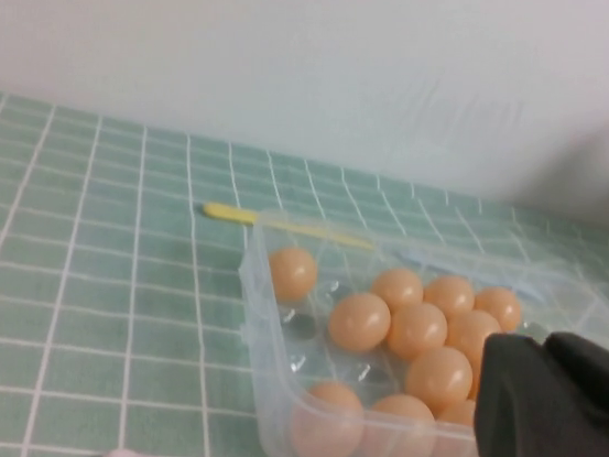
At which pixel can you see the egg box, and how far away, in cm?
(265,333), 40.7cm
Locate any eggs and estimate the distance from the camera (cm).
(359,322), 48.7cm
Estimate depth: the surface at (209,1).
It's 69.7cm away.
